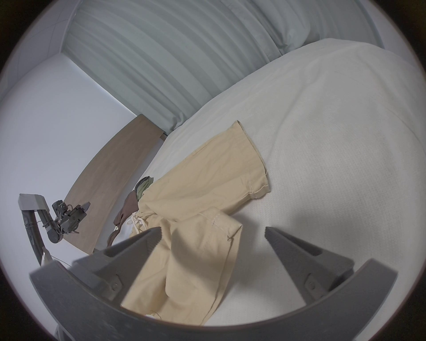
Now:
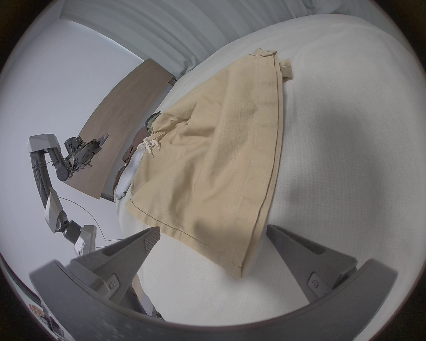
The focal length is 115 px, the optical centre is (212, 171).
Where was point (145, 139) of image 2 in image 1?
[133, 214]
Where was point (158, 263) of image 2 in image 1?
out of view
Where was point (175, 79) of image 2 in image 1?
[166, 134]
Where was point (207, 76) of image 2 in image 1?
[190, 146]
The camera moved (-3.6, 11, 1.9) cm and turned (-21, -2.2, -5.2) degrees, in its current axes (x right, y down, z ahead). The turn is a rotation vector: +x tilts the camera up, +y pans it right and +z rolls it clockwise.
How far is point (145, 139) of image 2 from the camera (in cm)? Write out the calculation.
Same point in image 1: (133, 214)
Lens distortion: too large to triangulate
Depth by eye ~ 35.7 cm
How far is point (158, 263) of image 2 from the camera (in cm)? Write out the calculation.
Same point in image 1: out of view, so can't triangulate
Depth by eye ~ 13.5 cm
